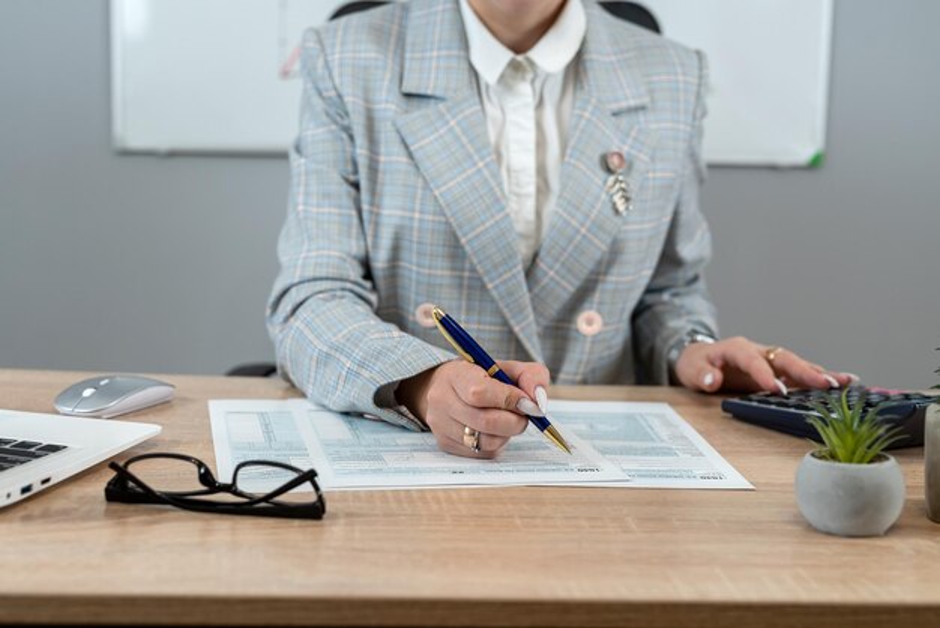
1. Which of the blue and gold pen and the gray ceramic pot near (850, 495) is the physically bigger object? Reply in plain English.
That would be the blue and gold pen.
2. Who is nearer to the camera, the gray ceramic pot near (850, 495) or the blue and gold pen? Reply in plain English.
The gray ceramic pot sits closer.
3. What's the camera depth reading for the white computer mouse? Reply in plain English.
Roughly 136 cm.
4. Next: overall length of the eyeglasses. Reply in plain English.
13 cm, roughly.
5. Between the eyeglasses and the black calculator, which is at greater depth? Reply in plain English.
The black calculator is further.
